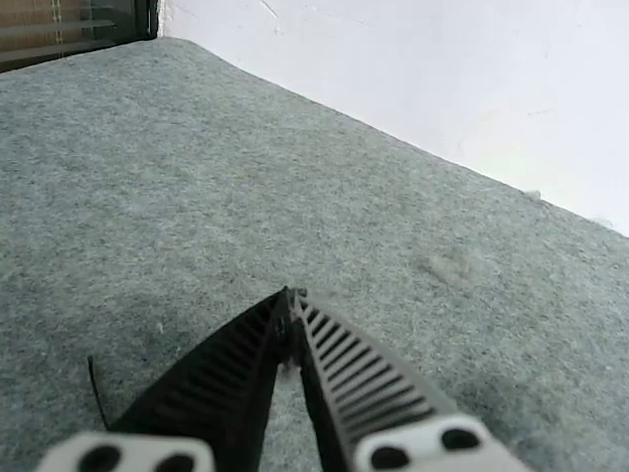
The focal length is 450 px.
The camera sees pixel [545, 108] at a depth of 0.381 meters.
The depth of pixel [428, 338] is 0.260 meters.
The camera depth at pixel [407, 65] is 0.422 meters.
